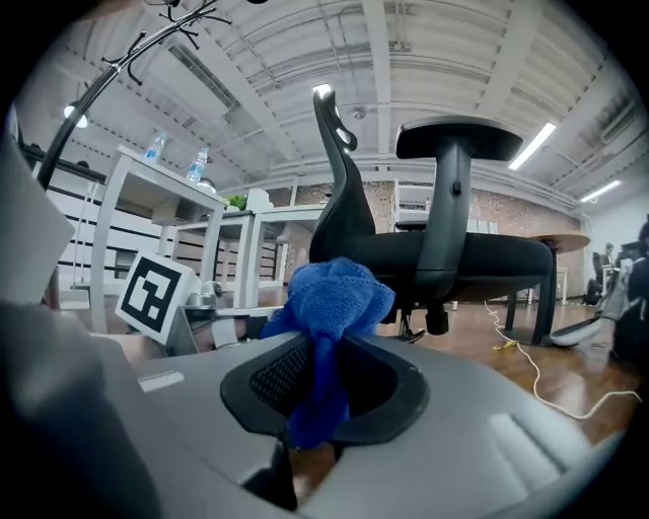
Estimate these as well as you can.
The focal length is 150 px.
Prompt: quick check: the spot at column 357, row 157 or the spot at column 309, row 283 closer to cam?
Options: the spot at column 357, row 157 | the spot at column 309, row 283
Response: the spot at column 309, row 283

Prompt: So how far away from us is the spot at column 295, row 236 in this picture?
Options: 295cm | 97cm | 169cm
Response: 97cm

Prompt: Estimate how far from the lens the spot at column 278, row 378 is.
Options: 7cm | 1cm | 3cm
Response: 7cm

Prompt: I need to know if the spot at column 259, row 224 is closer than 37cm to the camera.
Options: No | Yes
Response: No

